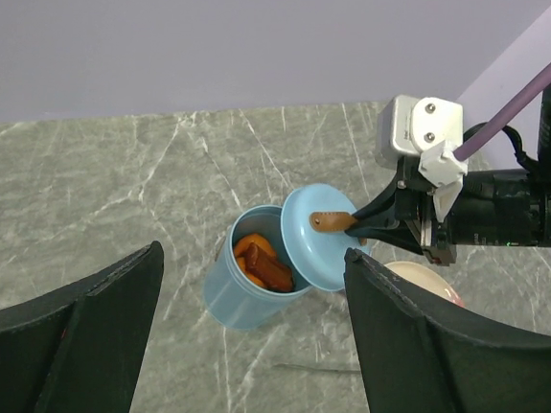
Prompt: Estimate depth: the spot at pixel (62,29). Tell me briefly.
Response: The spot at pixel (62,29) appears at a camera distance of 458 mm.

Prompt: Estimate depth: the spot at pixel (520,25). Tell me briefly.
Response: The spot at pixel (520,25) appears at a camera distance of 810 mm.

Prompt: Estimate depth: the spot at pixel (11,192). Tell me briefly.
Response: The spot at pixel (11,192) appears at a camera distance of 485 mm.

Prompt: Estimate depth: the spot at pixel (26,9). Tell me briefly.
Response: The spot at pixel (26,9) appears at a camera distance of 423 mm.

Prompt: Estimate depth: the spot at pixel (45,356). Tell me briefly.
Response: The spot at pixel (45,356) appears at a camera distance of 71 mm.

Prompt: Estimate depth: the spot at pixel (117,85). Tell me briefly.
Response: The spot at pixel (117,85) appears at a camera distance of 557 mm.

